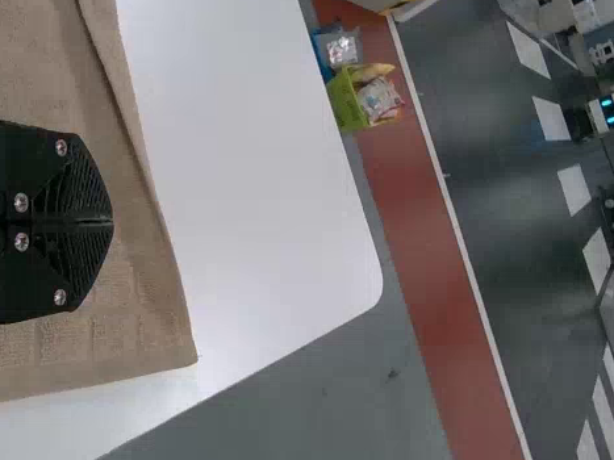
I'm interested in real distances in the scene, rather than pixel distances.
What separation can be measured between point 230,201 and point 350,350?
157.0 cm

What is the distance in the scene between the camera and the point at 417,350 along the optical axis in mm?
2286

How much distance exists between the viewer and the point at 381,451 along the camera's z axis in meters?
1.879

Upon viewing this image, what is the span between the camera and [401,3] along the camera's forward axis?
9.485 feet

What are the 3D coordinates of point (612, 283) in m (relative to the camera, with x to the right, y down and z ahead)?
(3.872, 0.677, 6.727)

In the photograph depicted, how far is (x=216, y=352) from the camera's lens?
1.131 ft

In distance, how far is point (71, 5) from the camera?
0.305 meters

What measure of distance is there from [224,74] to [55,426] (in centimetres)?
29.1

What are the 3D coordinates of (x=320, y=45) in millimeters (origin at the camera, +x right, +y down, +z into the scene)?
(53, -767, 2129)

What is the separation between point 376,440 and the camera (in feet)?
6.145

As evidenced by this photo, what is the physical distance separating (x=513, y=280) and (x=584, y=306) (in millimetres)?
2118

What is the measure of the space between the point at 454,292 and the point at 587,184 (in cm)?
584.2

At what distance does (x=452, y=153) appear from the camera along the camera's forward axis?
3.337 m

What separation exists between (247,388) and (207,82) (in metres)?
1.182

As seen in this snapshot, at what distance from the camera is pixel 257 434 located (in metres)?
1.425

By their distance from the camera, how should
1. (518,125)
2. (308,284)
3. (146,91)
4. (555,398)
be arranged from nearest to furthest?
(146,91)
(308,284)
(555,398)
(518,125)

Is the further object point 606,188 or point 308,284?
point 606,188

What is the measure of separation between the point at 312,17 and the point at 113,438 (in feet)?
7.520

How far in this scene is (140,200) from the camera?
30.4 centimetres

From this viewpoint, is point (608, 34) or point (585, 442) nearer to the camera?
point (585, 442)

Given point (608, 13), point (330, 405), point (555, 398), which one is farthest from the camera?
point (608, 13)

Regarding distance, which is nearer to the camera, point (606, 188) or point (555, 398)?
point (555, 398)

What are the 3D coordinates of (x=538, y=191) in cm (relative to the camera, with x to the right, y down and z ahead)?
(218.7, -37.1, 498.1)
